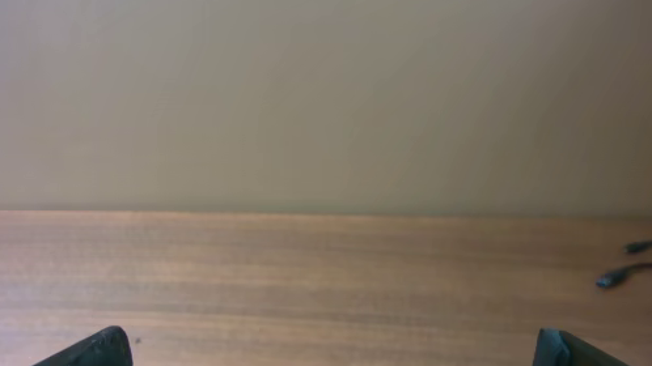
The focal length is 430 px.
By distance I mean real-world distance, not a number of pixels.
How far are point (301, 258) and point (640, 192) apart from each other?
503 mm

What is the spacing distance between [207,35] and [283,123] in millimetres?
153

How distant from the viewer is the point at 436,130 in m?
0.60

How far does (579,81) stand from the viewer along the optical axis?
21.72 inches

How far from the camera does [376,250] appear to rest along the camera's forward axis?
54.8 centimetres

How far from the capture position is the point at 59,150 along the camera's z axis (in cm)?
66.7

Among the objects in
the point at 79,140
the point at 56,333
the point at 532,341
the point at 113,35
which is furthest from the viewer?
the point at 79,140

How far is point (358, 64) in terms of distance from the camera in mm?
572

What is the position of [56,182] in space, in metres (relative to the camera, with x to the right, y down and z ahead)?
(-0.431, -0.001, 0.690)

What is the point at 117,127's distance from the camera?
0.64 meters

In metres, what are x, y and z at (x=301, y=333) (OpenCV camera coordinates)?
(-0.023, 0.149, 0.414)

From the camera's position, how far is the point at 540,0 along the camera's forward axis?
1.703 feet

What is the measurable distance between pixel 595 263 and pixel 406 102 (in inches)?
12.30

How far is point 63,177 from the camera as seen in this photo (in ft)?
2.25

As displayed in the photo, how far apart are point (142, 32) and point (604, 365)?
0.64 meters

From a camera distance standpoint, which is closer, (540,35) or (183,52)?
(540,35)

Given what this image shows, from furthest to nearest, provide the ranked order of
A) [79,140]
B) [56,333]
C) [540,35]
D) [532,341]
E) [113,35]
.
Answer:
[79,140]
[113,35]
[540,35]
[56,333]
[532,341]

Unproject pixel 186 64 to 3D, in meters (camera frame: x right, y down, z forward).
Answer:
(-0.192, -0.163, 0.595)

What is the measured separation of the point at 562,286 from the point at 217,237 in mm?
438

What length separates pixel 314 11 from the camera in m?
0.55

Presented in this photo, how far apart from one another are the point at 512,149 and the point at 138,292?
20.54 inches

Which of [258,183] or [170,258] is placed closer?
[170,258]
